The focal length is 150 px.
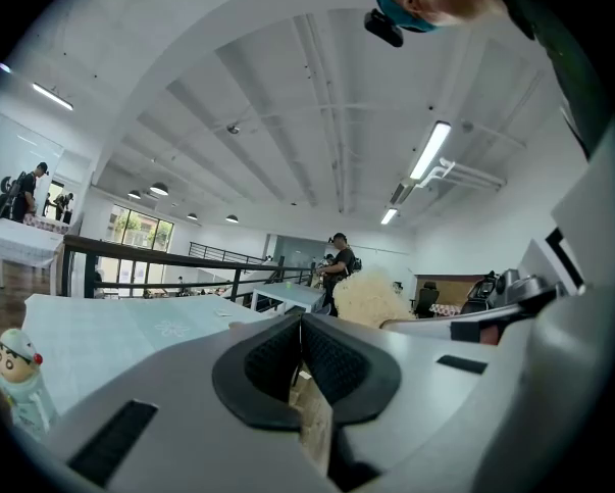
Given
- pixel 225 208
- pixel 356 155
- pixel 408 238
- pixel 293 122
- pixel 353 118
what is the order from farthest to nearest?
1. pixel 225 208
2. pixel 408 238
3. pixel 356 155
4. pixel 293 122
5. pixel 353 118

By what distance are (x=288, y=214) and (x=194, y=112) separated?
4.674 m

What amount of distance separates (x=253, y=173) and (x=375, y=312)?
5.008 metres

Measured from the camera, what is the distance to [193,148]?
3168 millimetres

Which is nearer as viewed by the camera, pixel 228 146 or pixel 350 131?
pixel 350 131

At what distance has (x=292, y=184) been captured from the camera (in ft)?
16.328

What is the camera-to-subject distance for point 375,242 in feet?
18.207

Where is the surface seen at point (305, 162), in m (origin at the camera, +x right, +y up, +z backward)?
(-0.038, 2.177, -3.667)

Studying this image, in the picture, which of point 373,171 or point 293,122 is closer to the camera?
point 293,122

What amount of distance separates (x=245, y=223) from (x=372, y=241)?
5298mm

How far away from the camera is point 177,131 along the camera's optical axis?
2.415m

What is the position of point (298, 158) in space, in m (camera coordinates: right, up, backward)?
(-0.217, 2.222, -3.533)

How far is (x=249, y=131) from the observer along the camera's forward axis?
268.9 cm

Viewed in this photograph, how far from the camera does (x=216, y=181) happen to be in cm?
482.8

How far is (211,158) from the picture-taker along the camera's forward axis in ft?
12.135

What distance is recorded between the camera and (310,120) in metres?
2.324

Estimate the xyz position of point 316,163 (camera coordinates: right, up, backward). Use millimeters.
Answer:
(250, 2111, -3612)

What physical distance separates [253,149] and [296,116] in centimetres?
164.4

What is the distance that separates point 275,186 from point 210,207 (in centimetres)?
361.9

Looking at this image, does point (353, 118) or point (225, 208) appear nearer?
point (353, 118)

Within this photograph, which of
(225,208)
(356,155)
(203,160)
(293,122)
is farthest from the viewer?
(225,208)

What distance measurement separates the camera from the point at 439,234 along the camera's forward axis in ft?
13.063

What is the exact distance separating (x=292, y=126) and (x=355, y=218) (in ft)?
13.635
